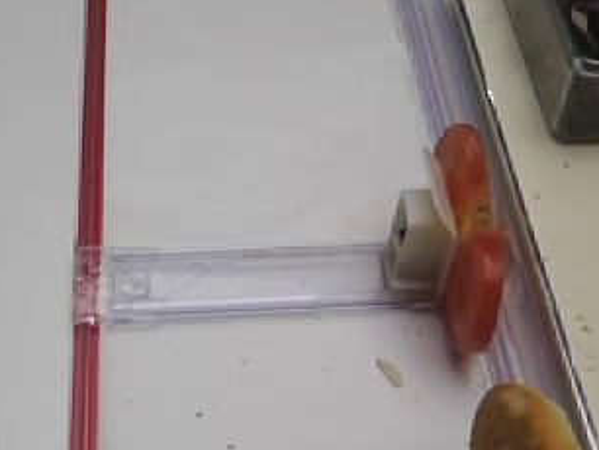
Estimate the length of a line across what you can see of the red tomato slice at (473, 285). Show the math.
Physical size ≈ 4.7 cm
Edge pixels: (462, 355), (483, 231)
Size in pixels = sqrt((483 - 462)^2 + (355 - 231)^2) = 126 px
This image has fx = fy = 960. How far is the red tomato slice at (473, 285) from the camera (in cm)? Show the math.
Depth = focal length * physical size / size in pixels = 960 * 4.7 / 126 = 35.8 cm
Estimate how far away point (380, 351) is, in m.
0.390
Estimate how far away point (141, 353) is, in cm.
39.0
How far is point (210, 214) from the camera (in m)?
0.432
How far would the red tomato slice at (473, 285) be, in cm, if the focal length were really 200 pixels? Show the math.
Depth = focal length * physical size / size in pixels = 200 * 4.7 / 126 = 7.5 cm
